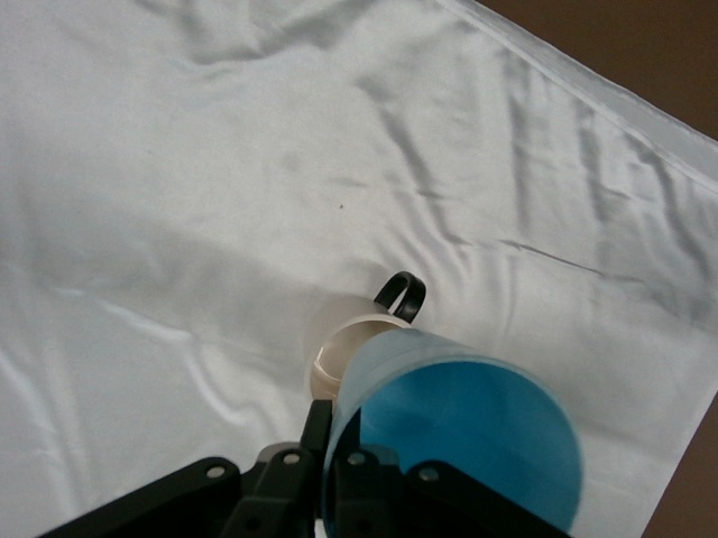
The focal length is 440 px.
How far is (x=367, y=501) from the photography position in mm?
93

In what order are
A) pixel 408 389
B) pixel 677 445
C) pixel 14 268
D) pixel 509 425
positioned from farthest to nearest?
1. pixel 677 445
2. pixel 14 268
3. pixel 408 389
4. pixel 509 425

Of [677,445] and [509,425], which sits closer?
[509,425]

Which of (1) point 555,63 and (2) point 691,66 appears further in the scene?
(2) point 691,66

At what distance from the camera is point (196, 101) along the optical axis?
0.34 metres

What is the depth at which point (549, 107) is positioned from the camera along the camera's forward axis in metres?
0.39

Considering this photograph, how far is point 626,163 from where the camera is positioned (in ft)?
1.37

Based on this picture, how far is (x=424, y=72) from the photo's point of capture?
1.204 ft

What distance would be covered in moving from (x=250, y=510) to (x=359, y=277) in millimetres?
301

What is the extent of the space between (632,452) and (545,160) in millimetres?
337

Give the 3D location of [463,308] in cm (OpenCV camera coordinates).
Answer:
(9.6, 3.3, 41.0)

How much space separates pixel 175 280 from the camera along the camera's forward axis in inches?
14.07

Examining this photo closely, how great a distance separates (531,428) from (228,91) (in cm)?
31.8

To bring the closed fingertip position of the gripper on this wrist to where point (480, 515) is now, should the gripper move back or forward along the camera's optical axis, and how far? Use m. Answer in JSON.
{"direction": "back", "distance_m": 0.070}

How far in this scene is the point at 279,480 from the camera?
0.351 ft

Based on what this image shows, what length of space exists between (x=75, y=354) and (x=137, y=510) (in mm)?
317

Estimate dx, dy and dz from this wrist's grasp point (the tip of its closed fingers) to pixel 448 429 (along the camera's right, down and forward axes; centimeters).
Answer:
(5.1, 1.1, 3.9)

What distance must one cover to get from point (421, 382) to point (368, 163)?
0.718 feet

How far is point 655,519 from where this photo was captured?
501mm

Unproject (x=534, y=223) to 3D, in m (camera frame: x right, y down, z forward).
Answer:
(0.162, -0.047, 0.409)

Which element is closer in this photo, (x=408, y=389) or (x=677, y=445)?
(x=408, y=389)

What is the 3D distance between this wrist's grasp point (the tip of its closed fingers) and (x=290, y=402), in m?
0.24

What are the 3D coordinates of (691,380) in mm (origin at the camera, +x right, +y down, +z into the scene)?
(363, 118, 474)

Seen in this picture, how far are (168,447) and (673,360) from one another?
51.7 centimetres

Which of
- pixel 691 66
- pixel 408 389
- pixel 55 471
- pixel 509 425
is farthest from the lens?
pixel 691 66

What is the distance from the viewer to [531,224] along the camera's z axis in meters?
0.41

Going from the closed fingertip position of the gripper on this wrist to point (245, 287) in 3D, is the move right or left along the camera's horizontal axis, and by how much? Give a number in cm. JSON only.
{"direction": "left", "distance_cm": 8.9}
